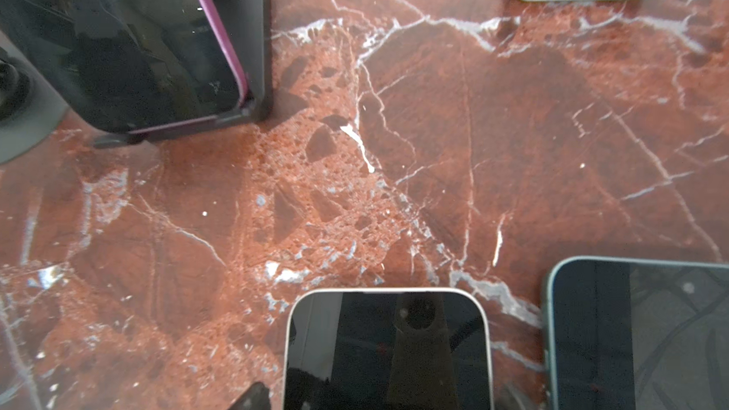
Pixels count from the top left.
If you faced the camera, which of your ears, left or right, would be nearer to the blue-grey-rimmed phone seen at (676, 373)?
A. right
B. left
B
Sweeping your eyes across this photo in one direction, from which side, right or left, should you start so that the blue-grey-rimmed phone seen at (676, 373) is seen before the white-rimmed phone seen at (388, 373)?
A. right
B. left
A
